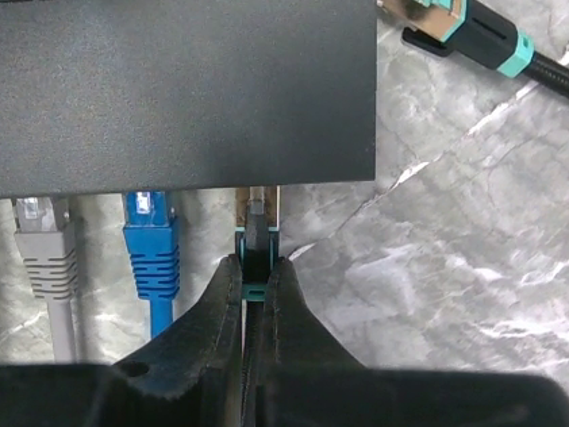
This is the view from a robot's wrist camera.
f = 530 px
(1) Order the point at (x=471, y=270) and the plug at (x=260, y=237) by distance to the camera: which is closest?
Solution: Looks like the plug at (x=260, y=237).
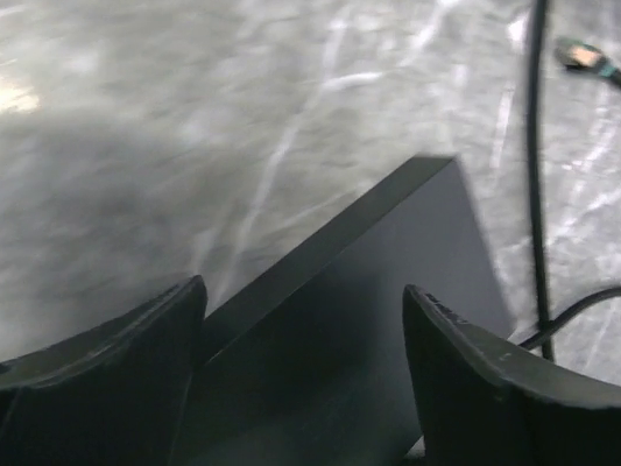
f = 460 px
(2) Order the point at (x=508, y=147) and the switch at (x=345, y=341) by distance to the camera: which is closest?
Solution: Looks like the switch at (x=345, y=341).
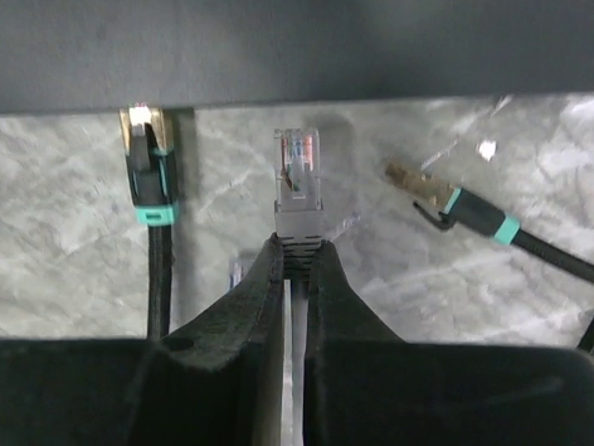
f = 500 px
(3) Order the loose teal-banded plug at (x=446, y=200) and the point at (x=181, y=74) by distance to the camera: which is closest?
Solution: Looks like the point at (x=181, y=74).
